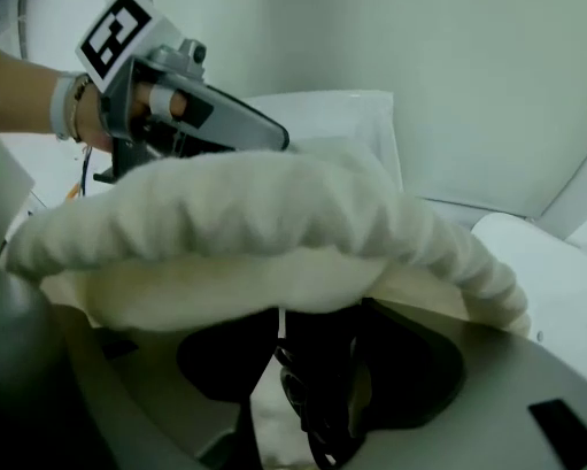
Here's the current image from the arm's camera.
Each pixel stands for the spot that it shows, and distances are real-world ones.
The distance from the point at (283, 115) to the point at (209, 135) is 11.3 in.
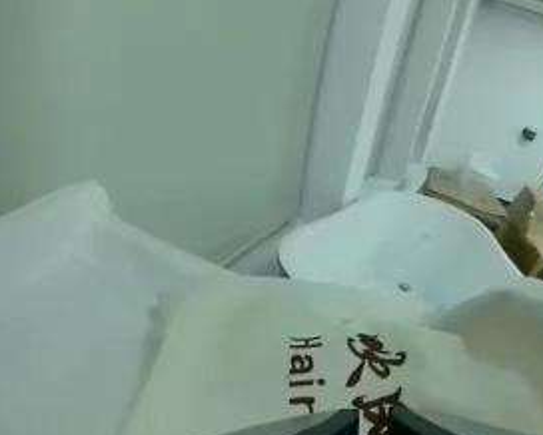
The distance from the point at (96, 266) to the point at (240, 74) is 20.8 in.
